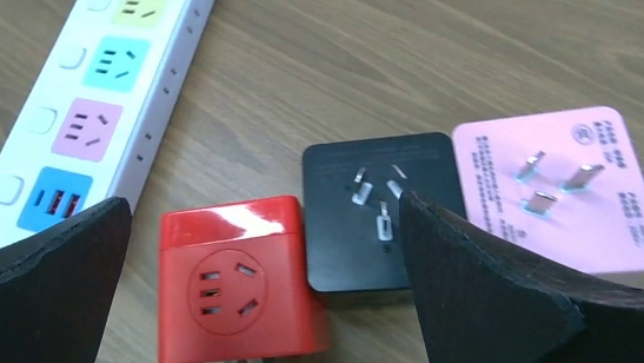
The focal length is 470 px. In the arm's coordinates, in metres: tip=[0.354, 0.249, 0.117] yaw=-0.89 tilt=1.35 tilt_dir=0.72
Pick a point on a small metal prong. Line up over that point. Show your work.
Small metal prong: pixel (586, 173)
Spot straight below the gripper: (281, 231)
Error right in the image ~ 0.106 m
Error up in the image ~ 0.010 m
Image right, in the arm's axes = (cos(yaw), sin(yaw)) = (cos(-0.89), sin(-0.89)) = (0.629, -0.777)
Image up, in the arm's axes = (-sin(yaw), cos(yaw)) = (0.777, 0.629)
Move = error right * image right + error up * image up = 0.106 * (0.629, -0.777) + 0.010 * (0.777, 0.629) = (0.074, -0.076) m
Goal = tip + move = (0.354, 0.249) + (0.074, -0.076) = (0.428, 0.173) m
Distance to move = sqrt(0.074**2 + (-0.076)**2) = 0.106 m
Lined up before the move (within 0.02 m)? 0.106 >= 0.02, so no
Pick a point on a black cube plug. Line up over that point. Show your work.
Black cube plug: pixel (356, 182)
Spot straight below the gripper: (281, 231)
Error right in the image ~ 0.029 m
Error up in the image ~ 0.019 m
Image right, in the arm's axes = (cos(yaw), sin(yaw)) = (cos(-0.89), sin(-0.89)) = (0.629, -0.777)
Image up, in the arm's axes = (-sin(yaw), cos(yaw)) = (0.777, 0.629)
Move = error right * image right + error up * image up = 0.029 * (0.629, -0.777) + 0.019 * (0.777, 0.629) = (0.033, -0.011) m
Goal = tip + move = (0.354, 0.249) + (0.033, -0.011) = (0.387, 0.238) m
Distance to move = sqrt(0.033**2 + (-0.011)**2) = 0.035 m
Lined up before the move (within 0.02 m)? 0.035 >= 0.02, so no
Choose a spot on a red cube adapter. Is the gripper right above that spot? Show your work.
Red cube adapter: pixel (238, 301)
Spot straight below the gripper: (281, 231)
Error right in the image ~ -0.017 m
Error up in the image ~ -0.024 m
Image right, in the arm's axes = (cos(yaw), sin(yaw)) = (cos(-0.89), sin(-0.89)) = (0.629, -0.777)
Image up, in the arm's axes = (-sin(yaw), cos(yaw)) = (0.777, 0.629)
Move = error right * image right + error up * image up = -0.017 * (0.629, -0.777) + (-0.024) * (0.777, 0.629) = (-0.029, -0.002) m
Goal = tip + move = (0.354, 0.249) + (-0.029, -0.002) = (0.325, 0.247) m
Distance to move = sqrt((-0.029)**2 + (-0.002)**2) = 0.029 m
Lined up (within 0.02 m)? 0.029 >= 0.02, so no
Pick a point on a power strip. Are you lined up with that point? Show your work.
Power strip: pixel (81, 144)
Spot straight below the gripper: (281, 231)
Error right in the image ~ -0.113 m
Error up in the image ~ 0.063 m
Image right, in the arm's axes = (cos(yaw), sin(yaw)) = (cos(-0.89), sin(-0.89)) = (0.629, -0.777)
Image up, in the arm's axes = (-sin(yaw), cos(yaw)) = (0.777, 0.629)
Move = error right * image right + error up * image up = -0.113 * (0.629, -0.777) + 0.063 * (0.777, 0.629) = (-0.022, 0.127) m
Goal = tip + move = (0.354, 0.249) + (-0.022, 0.127) = (0.332, 0.376) m
Distance to move = sqrt((-0.022)**2 + 0.127**2) = 0.129 m
Lined up (within 0.02 m)? 0.129 >= 0.02, so no
